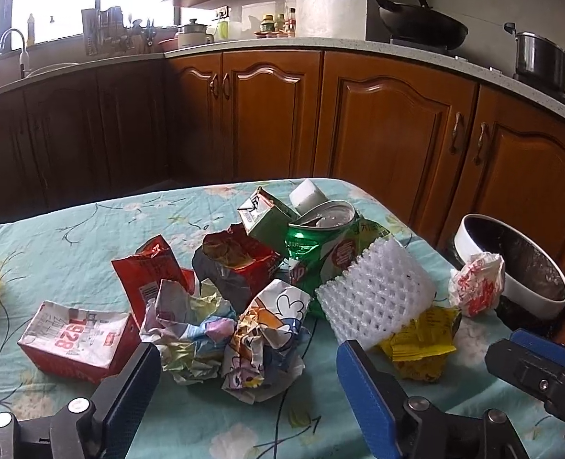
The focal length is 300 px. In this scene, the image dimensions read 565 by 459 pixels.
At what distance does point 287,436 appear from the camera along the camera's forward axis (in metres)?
0.176

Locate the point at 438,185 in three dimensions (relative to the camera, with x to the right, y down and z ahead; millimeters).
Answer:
(428, -128, 746)

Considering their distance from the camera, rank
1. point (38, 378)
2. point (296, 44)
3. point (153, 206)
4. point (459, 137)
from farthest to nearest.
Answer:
1. point (296, 44)
2. point (459, 137)
3. point (153, 206)
4. point (38, 378)

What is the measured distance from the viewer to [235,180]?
4.305ft

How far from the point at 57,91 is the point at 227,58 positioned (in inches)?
28.12

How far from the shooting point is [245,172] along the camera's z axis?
4.112ft

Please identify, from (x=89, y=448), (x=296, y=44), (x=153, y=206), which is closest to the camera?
(x=89, y=448)

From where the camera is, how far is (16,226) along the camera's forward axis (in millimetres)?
348

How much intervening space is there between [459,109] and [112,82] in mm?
1336

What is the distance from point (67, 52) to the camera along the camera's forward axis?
3.493 ft

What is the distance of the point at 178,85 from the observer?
131.6 cm

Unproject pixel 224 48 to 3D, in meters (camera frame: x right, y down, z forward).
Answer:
(-0.207, -0.736, 1.048)

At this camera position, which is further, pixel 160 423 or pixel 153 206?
pixel 153 206

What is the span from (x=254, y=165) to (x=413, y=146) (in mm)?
641

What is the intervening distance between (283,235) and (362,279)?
80mm

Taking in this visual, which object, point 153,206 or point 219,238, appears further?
point 153,206

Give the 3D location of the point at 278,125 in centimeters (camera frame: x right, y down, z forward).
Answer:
(-0.7, -37.4, 104.4)

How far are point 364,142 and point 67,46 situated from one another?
1499 mm

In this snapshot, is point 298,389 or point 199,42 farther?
point 199,42

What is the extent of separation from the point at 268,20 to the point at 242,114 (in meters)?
0.817

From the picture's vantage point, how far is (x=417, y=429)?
6.3 centimetres

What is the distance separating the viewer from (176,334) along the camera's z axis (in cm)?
18.8

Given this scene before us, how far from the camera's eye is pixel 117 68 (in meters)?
1.085
